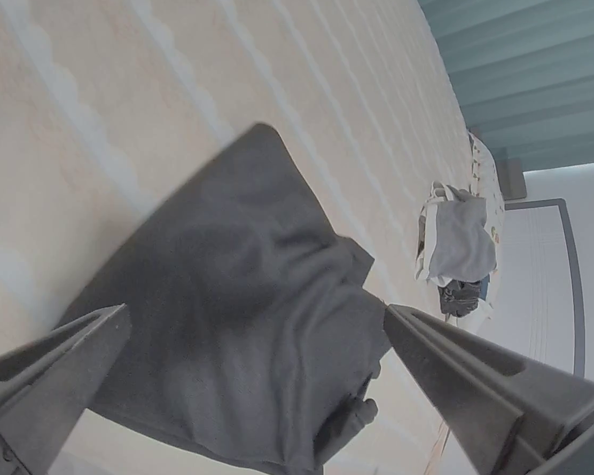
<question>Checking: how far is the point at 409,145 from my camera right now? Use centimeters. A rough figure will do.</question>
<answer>47 cm</answer>
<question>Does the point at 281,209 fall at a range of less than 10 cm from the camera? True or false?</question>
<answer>false</answer>
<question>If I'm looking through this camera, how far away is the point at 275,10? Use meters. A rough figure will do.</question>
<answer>0.21 m</answer>
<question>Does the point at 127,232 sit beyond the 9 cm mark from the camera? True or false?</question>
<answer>true</answer>
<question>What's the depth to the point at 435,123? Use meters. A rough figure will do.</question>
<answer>0.65 m</answer>
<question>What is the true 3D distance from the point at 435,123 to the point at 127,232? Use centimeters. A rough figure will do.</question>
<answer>75 cm</answer>
